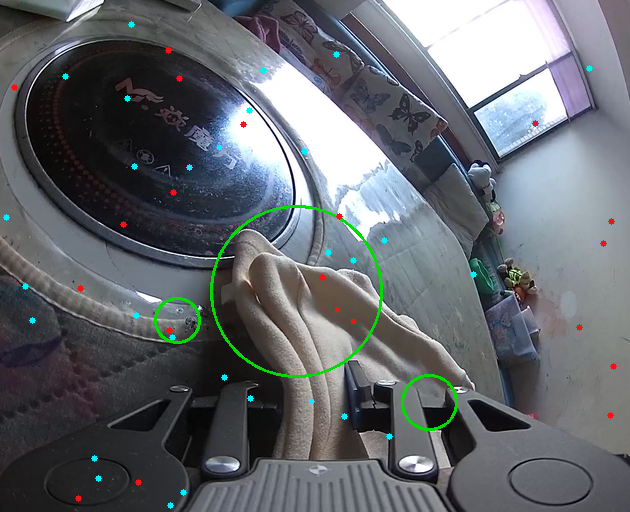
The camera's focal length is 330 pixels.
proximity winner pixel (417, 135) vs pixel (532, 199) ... Pixel (417, 135)
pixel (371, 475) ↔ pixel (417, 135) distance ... 2.00 meters
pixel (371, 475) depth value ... 0.05 meters
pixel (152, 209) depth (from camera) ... 0.16 meters
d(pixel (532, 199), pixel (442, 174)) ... 1.11 meters
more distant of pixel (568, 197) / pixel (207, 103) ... Pixel (568, 197)
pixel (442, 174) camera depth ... 2.06 meters
